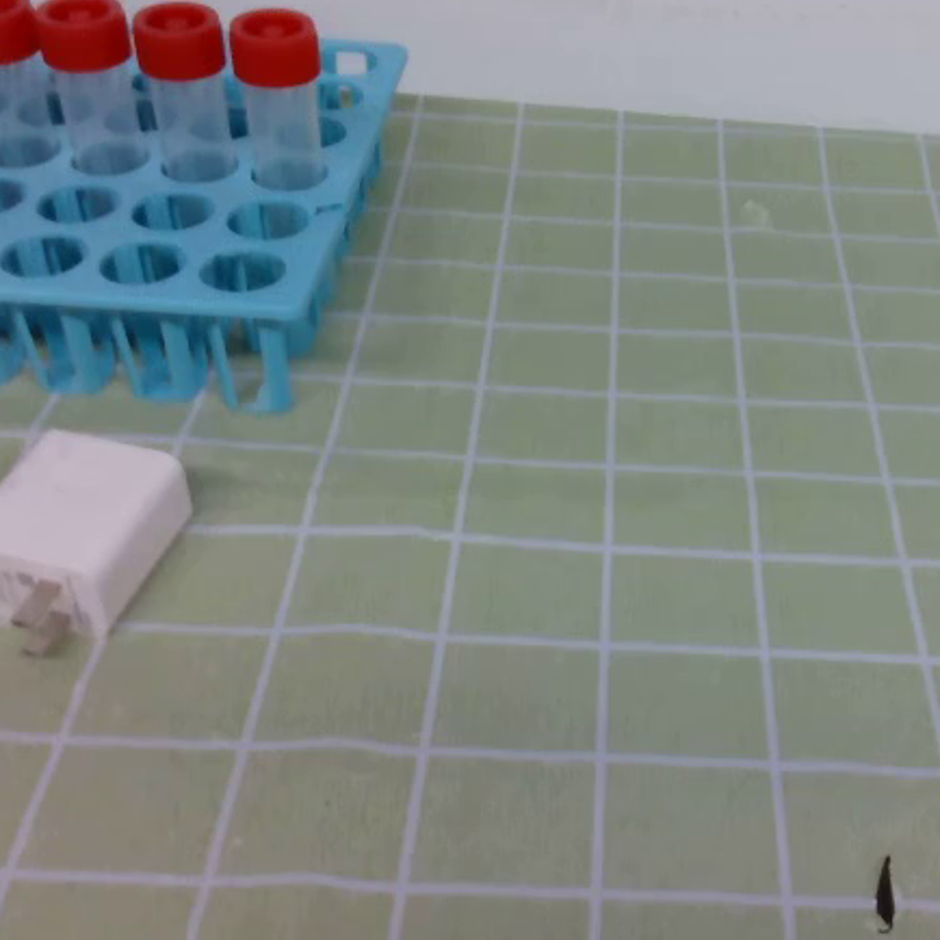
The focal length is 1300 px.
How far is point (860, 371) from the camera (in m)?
0.516
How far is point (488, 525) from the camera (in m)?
0.435
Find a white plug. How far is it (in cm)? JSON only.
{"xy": [83, 529], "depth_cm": 38.1}
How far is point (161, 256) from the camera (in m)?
0.466
